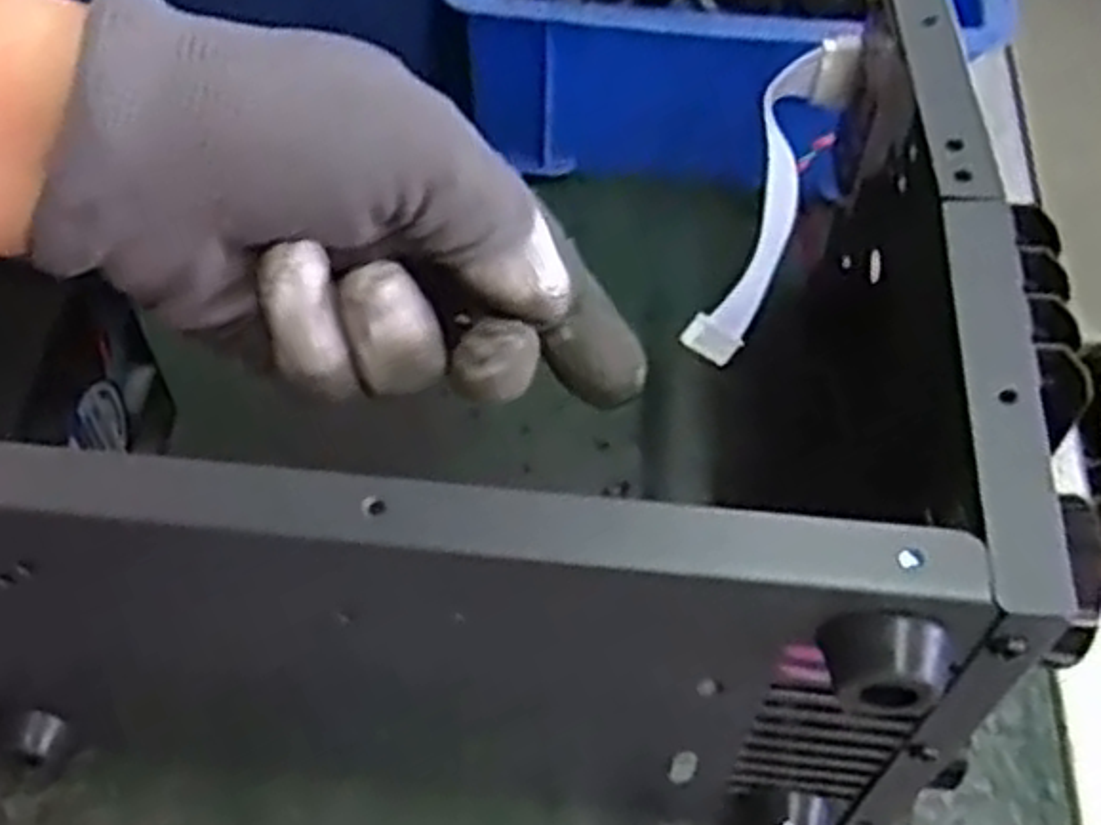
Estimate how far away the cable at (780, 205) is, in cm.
35.6
